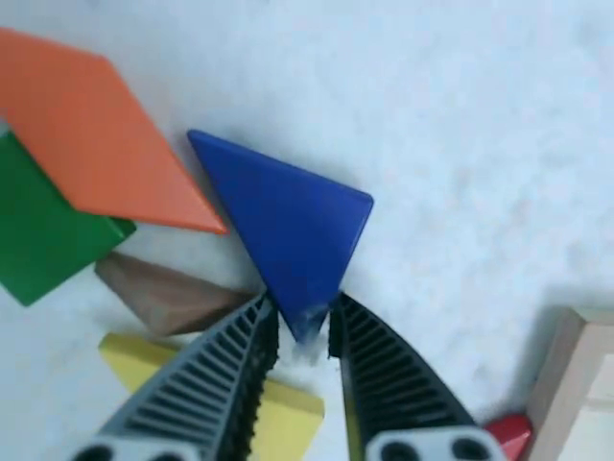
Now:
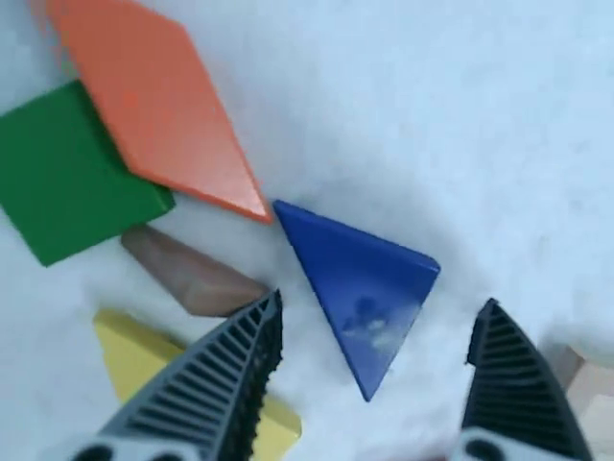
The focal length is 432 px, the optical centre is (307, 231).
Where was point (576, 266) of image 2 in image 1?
[562, 223]
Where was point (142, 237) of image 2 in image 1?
[110, 265]
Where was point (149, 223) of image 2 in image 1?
[115, 250]
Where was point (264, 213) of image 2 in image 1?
[219, 225]
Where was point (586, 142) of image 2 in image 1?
[547, 91]
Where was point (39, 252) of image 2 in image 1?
[19, 294]
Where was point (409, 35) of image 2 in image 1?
[328, 17]
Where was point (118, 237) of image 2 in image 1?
[91, 269]
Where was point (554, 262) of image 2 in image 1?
[536, 223]
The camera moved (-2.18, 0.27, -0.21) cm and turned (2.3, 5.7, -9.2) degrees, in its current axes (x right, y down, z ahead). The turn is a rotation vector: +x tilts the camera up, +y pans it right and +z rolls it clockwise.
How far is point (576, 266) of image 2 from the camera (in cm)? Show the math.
Match in image 1: (562, 223)
Lens distortion: small
With the camera's turn undone = (562, 223) rotated by (-2.3, -5.7, 9.2) degrees = (504, 276)
Disparity in x = 504 - 576 = -72 px
Pixels from centre = 504 - 307 = 197 px
Depth = (focal length · move right - pixels from centre · move ahead) / disparity = (432 · (-2.18) - 197 · (-0.21)) / (-72) = (-941.76 - (-41.37)) / (-72) = -900.39 / (-72) = 12.5 cm
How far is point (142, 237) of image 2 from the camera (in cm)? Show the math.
Match in image 1: (110, 265)
Lens distortion: small
With the camera's turn undone = (110, 265) rotated by (-2.3, -5.7, 9.2) degrees = (50, 247)
Disparity in x = 50 - 142 = -92 px
Pixels from centre = 50 - 307 = -257 px
Depth = (focal length · move right - pixels from centre · move ahead) / disparity = (432 · (-2.18) - (-257) · (-0.21)) / (-92) = (-941.76 - 53.97) / (-92) = -995.73 / (-92) = 10.8 cm
